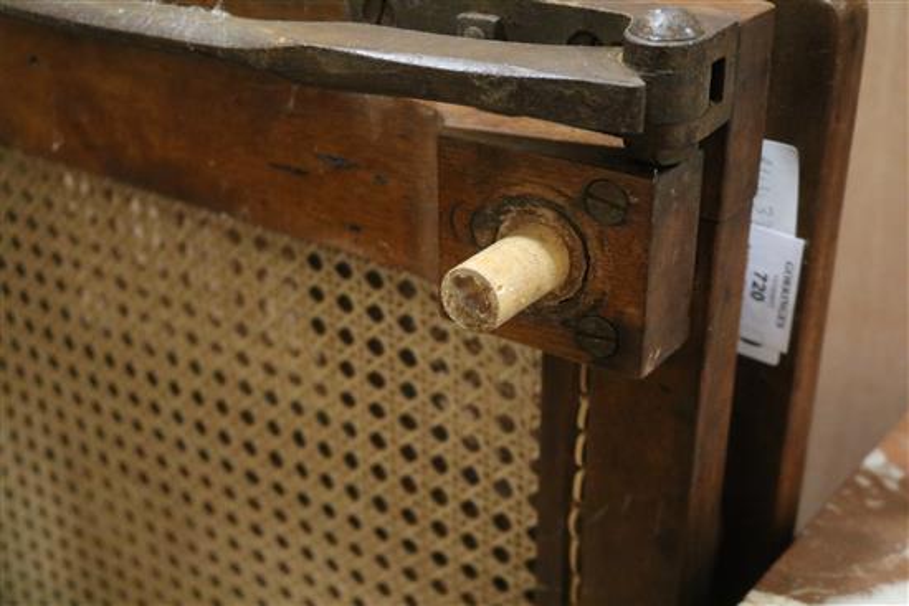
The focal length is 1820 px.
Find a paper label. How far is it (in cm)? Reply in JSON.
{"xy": [772, 258], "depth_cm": 68.5}
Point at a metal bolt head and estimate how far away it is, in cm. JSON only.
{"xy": [666, 25], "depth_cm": 55.5}
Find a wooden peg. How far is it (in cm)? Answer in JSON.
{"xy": [506, 278], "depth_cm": 57.0}
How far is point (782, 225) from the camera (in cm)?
67.8
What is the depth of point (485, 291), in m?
0.565
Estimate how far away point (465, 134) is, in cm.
61.9
